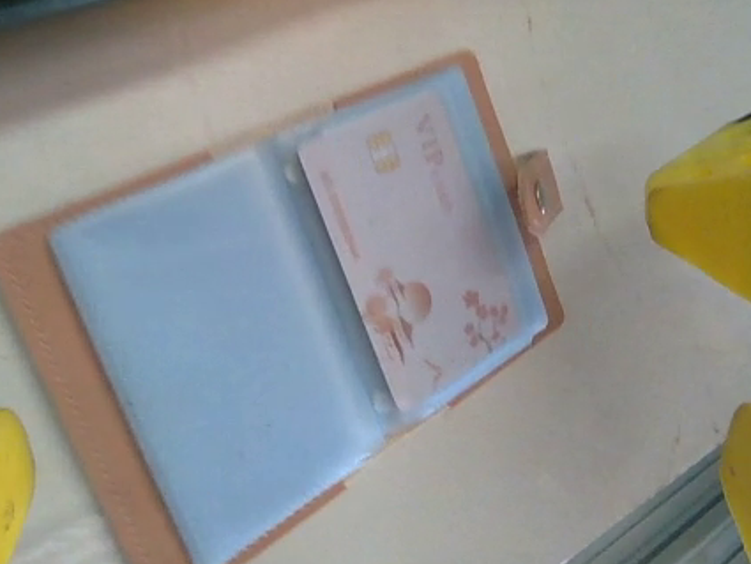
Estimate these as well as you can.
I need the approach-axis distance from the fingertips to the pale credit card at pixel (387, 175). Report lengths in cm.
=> Approx. 12.2 cm
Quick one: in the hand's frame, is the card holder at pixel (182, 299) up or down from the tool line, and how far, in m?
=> Down: 0.031 m
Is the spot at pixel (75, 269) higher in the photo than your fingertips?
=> Yes
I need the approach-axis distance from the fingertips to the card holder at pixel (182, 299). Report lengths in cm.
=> Approx. 7.7 cm
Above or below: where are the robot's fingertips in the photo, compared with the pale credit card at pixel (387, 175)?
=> Below
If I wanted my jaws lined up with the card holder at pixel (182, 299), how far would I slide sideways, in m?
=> Left: 0.048 m
